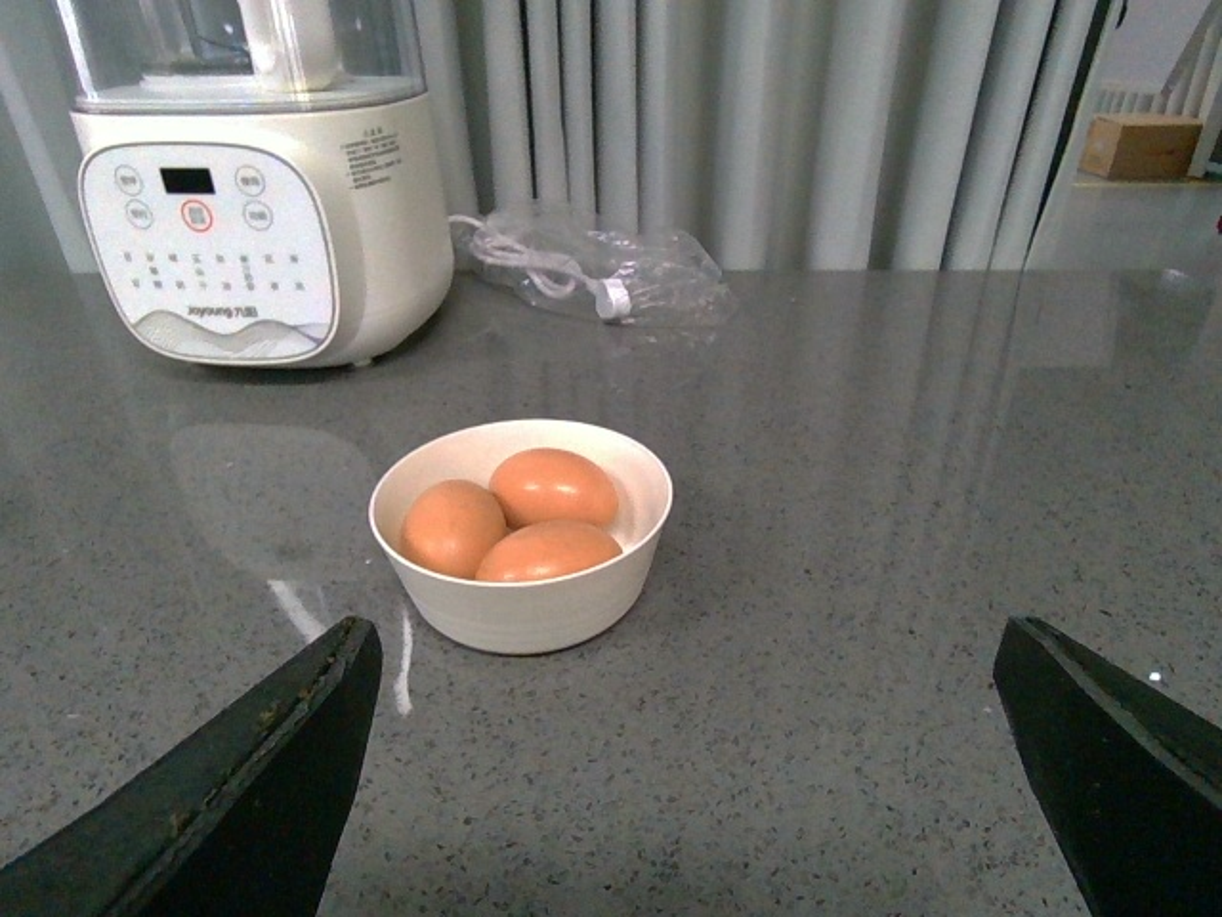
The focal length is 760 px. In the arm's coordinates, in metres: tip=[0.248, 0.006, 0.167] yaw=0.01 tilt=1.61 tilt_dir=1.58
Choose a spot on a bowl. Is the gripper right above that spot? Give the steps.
Bowl: at (516, 619)
Spot straight below the gripper: below the image
Offset right in the image ≈ -0.045 m
Offset up in the image ≈ 0.132 m
Image right, in the arm's axes = (cos(yaw), sin(yaw)) = (cos(0.01), sin(0.01)) = (1.000, 0.010)
Image up, in the arm's axes = (-sin(yaw), cos(yaw)) = (-0.010, 1.000)
Move = offset right × image right + offset up × image up = -0.045 × (1.000, 0.010) + 0.132 × (-0.010, 1.000) = (-0.046, 0.132) m
Target = tip + move = (0.248, 0.006) + (-0.046, 0.132) = (0.202, 0.138) m
Length of the move = √((-0.046)² + 0.132²) = 0.140 m
Lined up (within 0.02 m)? 0.140 ≥ 0.02, so no
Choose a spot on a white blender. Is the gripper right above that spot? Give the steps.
White blender: at (264, 205)
Spot straight below the gripper: below the image
Offset right in the image ≈ -0.205 m
Offset up in the image ≈ 0.371 m
Image right, in the arm's axes = (cos(yaw), sin(yaw)) = (cos(0.01), sin(0.01)) = (1.000, 0.010)
Image up, in the arm's axes = (-sin(yaw), cos(yaw)) = (-0.010, 1.000)
Move = offset right × image right + offset up × image up = -0.205 × (1.000, 0.010) + 0.371 × (-0.010, 1.000) = (-0.209, 0.369) m
Target = tip + move = (0.248, 0.006) + (-0.209, 0.369) = (0.039, 0.375) m
Length of the move = √((-0.209)² + 0.369²) = 0.424 m
Lined up (within 0.02 m)? 0.424 ≥ 0.02, so no
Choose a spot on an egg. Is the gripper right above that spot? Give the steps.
Egg: at (554, 549)
Spot straight below the gripper: below the image
Offset right in the image ≈ -0.030 m
Offset up in the image ≈ 0.150 m
Image right, in the arm's axes = (cos(yaw), sin(yaw)) = (cos(0.01), sin(0.01)) = (1.000, 0.010)
Image up, in the arm's axes = (-sin(yaw), cos(yaw)) = (-0.010, 1.000)
Move = offset right × image right + offset up × image up = -0.030 × (1.000, 0.010) + 0.150 × (-0.010, 1.000) = (-0.032, 0.150) m
Target = tip + move = (0.248, 0.006) + (-0.032, 0.150) = (0.216, 0.156) m
Length of the move = √((-0.032)² + 0.150²) = 0.153 m
Lined up (within 0.02 m)? 0.153 ≥ 0.02, so no
